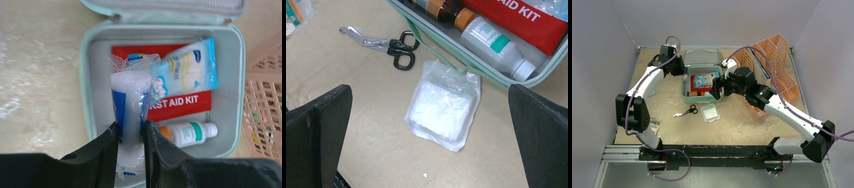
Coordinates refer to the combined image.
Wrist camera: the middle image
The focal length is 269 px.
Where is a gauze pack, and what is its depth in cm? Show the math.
Position in the image: (443, 105)
Edge pixels: (431, 140), (456, 70)
Size in the image = sqrt((456 - 431)**2 + (140 - 70)**2) = 74 px
Actual size ~ 10.7 cm
Distance = focal length * actual size / size in the image = 269 * 10.7 / 74 = 38.9 cm
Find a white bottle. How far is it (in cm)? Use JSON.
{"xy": [493, 42], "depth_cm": 33.8}
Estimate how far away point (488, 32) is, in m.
0.343
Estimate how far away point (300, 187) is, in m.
0.092
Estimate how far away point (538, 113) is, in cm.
10.9
